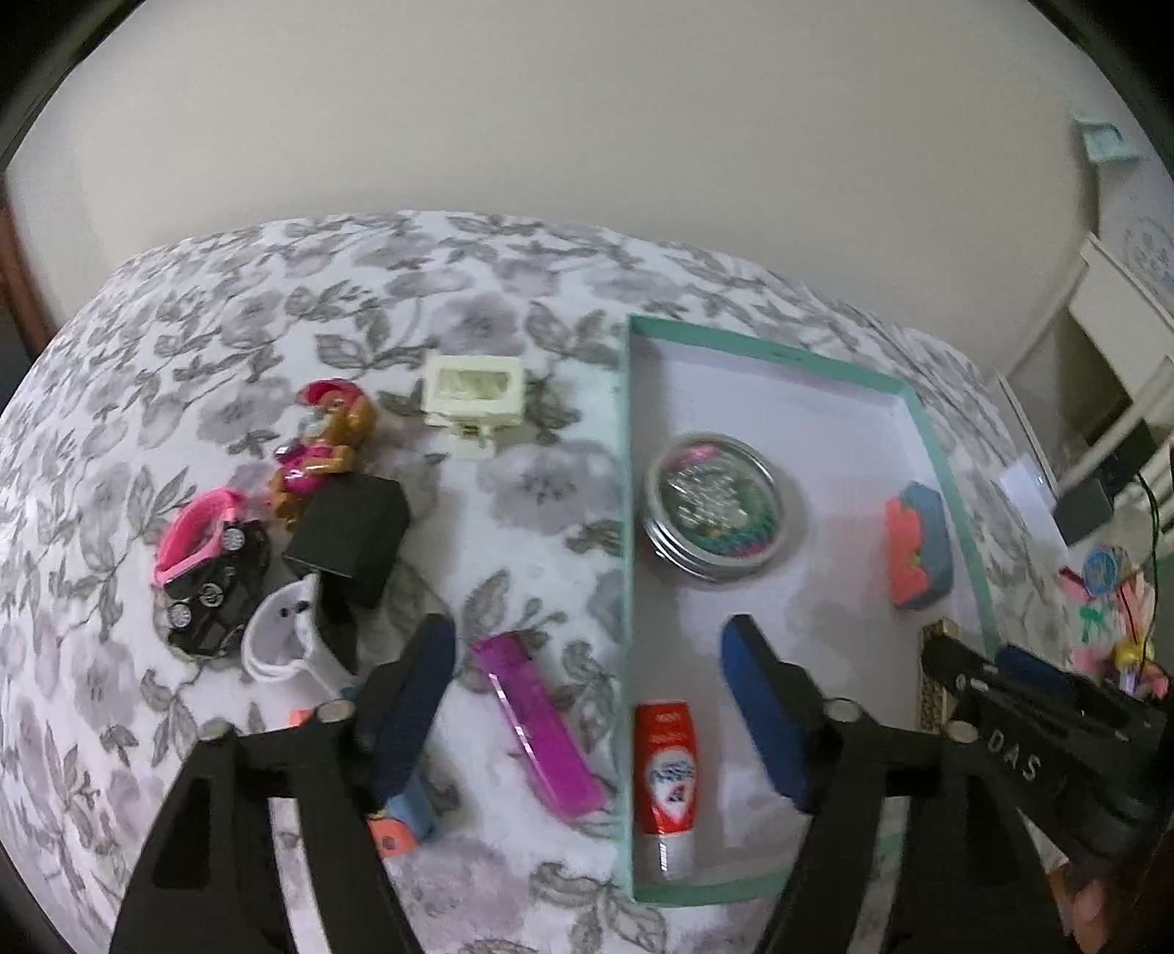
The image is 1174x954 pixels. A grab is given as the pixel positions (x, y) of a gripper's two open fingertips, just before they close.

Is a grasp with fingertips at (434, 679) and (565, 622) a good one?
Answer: Yes

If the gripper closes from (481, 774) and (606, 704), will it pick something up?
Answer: No

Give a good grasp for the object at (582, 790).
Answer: [[486, 716], [559, 682]]

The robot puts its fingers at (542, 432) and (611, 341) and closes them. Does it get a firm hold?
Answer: No

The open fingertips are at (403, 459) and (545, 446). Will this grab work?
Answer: No

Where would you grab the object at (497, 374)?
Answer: [[409, 417], [544, 412]]

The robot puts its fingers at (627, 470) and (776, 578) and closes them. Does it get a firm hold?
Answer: Yes

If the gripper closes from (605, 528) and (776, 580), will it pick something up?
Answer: No

